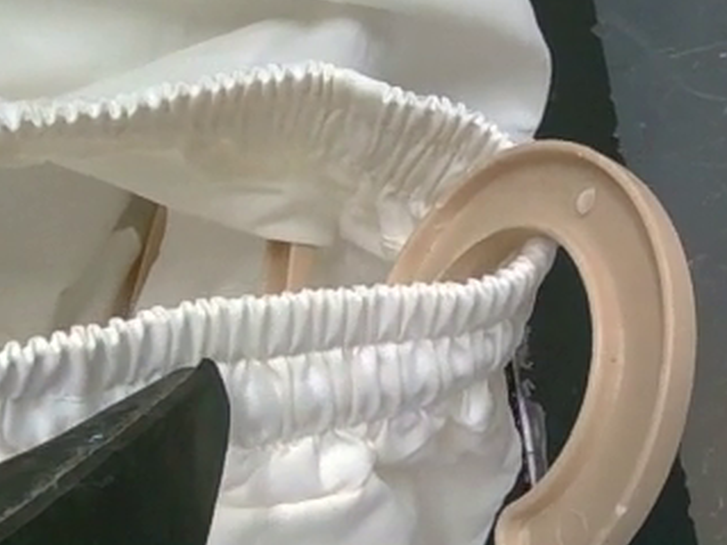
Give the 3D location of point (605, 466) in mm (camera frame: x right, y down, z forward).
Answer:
(35, 28, 137)

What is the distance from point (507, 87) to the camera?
0.292 meters

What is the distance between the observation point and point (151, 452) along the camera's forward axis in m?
0.123

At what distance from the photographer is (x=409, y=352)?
192 millimetres

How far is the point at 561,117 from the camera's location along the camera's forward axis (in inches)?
14.64

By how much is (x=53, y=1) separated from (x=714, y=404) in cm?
25.4

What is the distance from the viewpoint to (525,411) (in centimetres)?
34.0

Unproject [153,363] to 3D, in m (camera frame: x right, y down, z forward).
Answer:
(-0.036, 0.016, 0.177)

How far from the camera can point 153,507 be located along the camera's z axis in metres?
0.125

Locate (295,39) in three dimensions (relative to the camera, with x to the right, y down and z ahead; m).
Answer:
(-0.016, -0.056, 0.242)

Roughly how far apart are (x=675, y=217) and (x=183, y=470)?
275 millimetres

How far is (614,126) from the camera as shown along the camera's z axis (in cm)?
37.3

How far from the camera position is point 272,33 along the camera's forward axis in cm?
24.1

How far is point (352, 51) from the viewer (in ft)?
0.815
